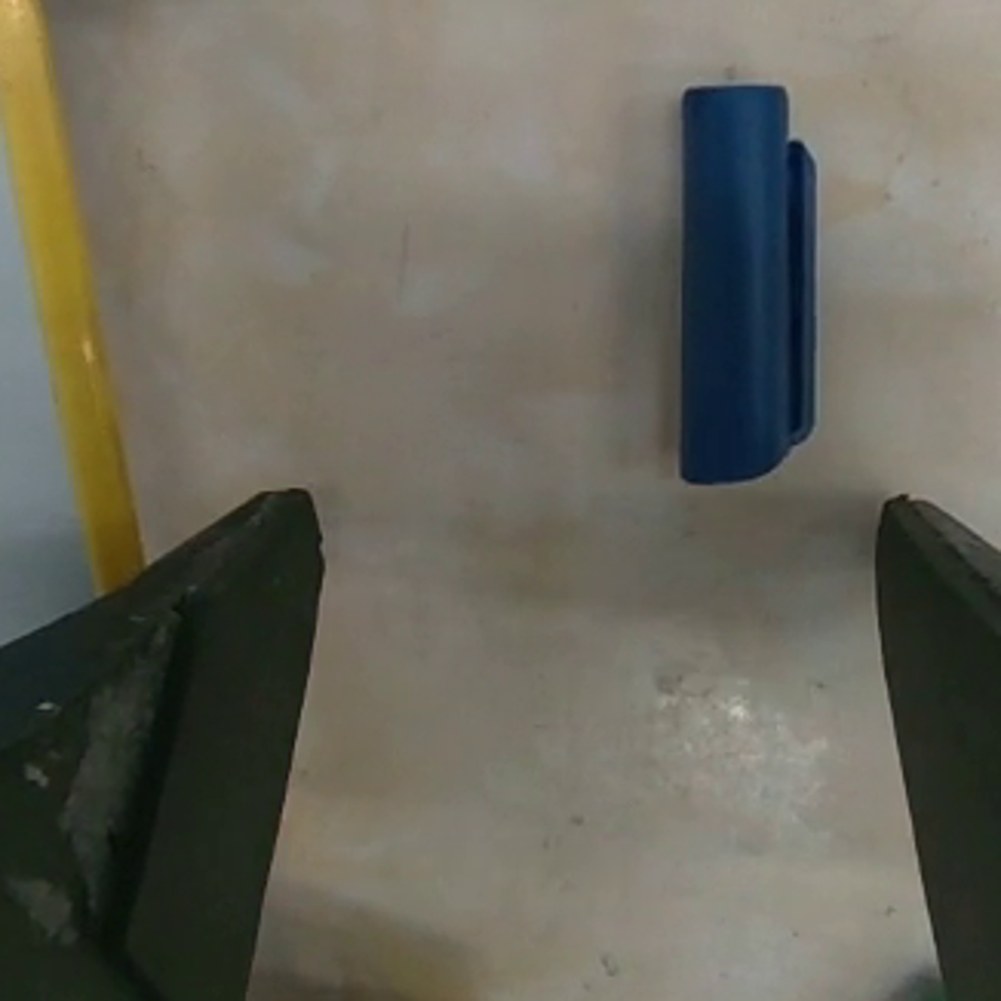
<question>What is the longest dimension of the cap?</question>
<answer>4 cm or so.</answer>
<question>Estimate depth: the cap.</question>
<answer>Close to 14 cm.</answer>
